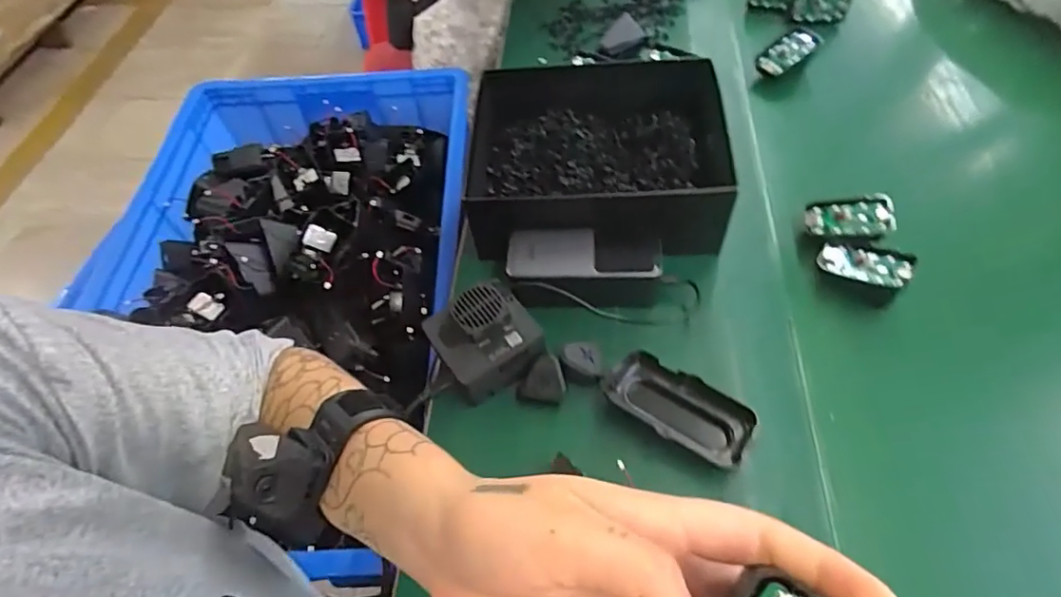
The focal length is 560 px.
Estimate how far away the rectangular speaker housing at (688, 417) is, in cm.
42.8
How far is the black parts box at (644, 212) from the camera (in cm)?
53.4
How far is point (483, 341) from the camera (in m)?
0.428
